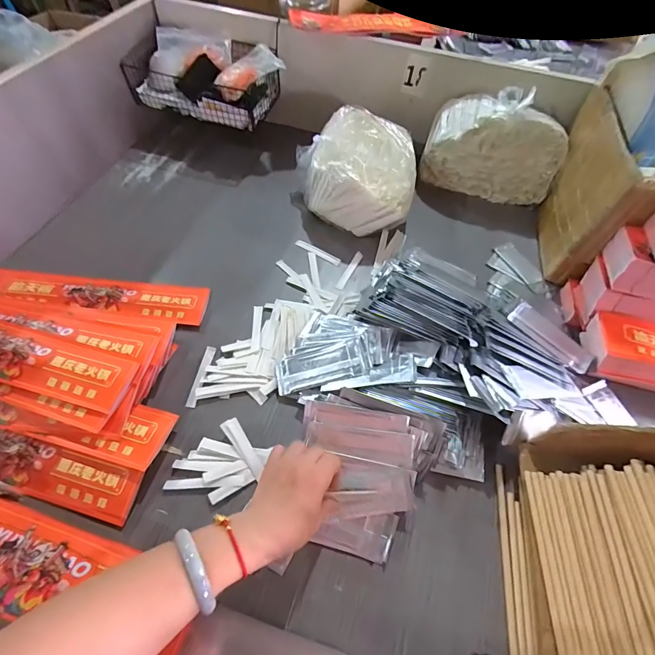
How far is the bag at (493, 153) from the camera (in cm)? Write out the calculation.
Endpoints: (424, 147), (567, 146)
Real size ≈ 28.7 cm
Size in the image = √((567 - 424)² + (147 - 146)²) = 143 px
Focal length ≈ 370 px
Distance from the camera = focal length · real size / size in the image = 370 · 28.7 / 143 = 74.3 cm
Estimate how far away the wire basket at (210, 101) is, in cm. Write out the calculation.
Endpoints: (122, 59), (279, 96)
Real size ≈ 32.8 cm
Size in the image = √((279 - 122)² + (96 - 59)²) = 161 px
Distance from the camera = focal length · real size / size in the image = 370 · 32.8 / 161 = 75.4 cm
